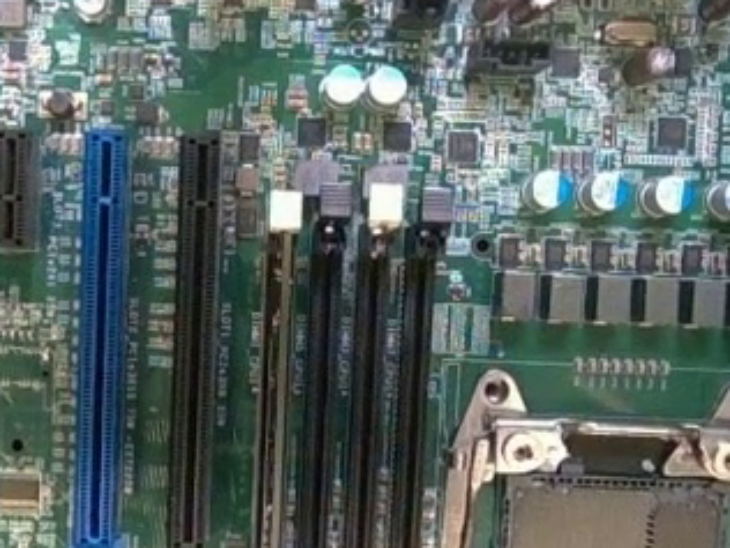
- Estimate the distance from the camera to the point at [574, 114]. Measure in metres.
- 0.211 m
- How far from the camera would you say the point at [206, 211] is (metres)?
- 0.194 m
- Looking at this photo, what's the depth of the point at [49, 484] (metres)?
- 0.193 m
